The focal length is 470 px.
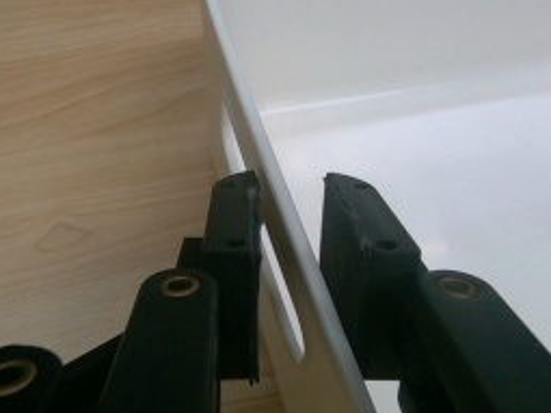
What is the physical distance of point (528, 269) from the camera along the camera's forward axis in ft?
0.64

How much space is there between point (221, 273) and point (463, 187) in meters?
0.16

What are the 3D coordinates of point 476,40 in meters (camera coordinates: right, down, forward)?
(0.095, -0.079, 0.227)

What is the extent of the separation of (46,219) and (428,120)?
176mm

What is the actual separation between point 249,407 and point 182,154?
10.6 centimetres

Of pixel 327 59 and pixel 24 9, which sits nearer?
pixel 327 59

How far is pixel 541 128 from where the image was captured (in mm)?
234

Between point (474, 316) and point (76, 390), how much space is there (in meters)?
0.06

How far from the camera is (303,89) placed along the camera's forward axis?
0.22 metres

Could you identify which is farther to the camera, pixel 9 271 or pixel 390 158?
pixel 390 158

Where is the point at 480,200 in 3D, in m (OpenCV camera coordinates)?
(0.088, -0.003, 0.208)

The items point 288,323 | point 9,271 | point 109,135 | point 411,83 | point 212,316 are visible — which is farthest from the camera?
point 411,83

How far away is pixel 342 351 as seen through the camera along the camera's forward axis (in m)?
0.07

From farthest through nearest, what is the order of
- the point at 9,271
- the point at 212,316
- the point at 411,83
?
the point at 411,83
the point at 9,271
the point at 212,316

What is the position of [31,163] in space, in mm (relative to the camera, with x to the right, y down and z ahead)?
(-104, -18, 191)

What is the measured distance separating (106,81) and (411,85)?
0.15 meters

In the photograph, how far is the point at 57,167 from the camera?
7.54 inches

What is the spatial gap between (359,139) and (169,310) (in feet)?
0.54

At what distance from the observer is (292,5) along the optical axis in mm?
180

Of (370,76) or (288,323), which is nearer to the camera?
(288,323)

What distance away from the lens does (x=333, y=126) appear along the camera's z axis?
217 millimetres

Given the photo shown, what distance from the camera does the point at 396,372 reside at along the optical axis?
8.1cm

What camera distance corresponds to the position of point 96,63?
22.5 cm
